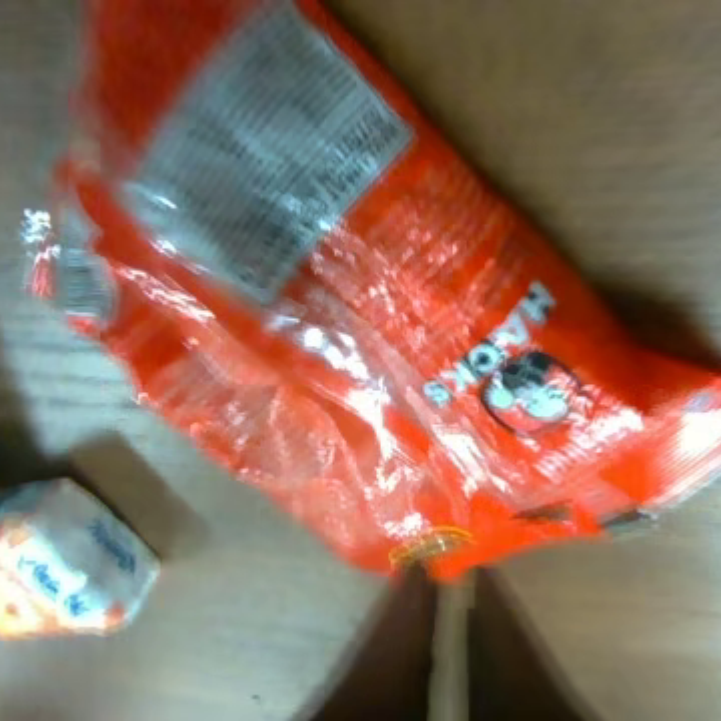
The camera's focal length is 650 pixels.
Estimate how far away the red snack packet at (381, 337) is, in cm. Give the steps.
Physical size ≈ 13.0 cm
Edges: (86, 71), (598, 534)
Size in the image = √((598 - 86)² + (534 - 71)²) = 690 px
Distance = focal length × physical size / size in the image = 650 × 13.0 / 690 = 12.2 cm
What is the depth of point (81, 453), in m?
0.212
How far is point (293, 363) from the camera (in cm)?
12.1
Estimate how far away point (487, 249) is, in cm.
11.1
